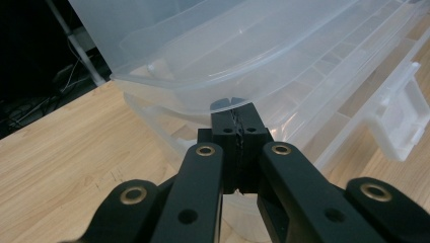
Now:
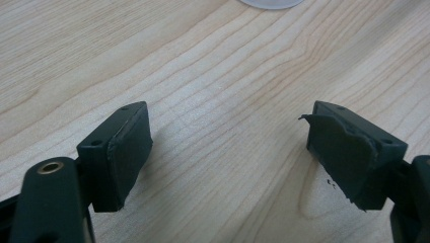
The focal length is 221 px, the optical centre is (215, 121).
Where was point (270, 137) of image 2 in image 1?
out of view
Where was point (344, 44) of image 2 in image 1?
out of view
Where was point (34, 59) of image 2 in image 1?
out of view
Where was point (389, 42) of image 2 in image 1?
out of view
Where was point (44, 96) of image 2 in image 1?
out of view
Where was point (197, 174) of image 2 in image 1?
out of view
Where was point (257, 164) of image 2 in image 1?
out of view
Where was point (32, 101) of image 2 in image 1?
out of view
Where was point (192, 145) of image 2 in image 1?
out of view
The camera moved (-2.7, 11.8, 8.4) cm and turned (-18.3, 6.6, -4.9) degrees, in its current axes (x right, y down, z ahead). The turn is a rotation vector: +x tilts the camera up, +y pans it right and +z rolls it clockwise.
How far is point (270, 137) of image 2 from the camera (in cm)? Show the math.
Match in image 1: out of view, so can't triangulate
Depth by eye ≈ 11.0 cm
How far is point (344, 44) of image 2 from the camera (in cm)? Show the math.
Match in image 1: out of view, so can't triangulate
Depth by eye ≈ 13.5 cm
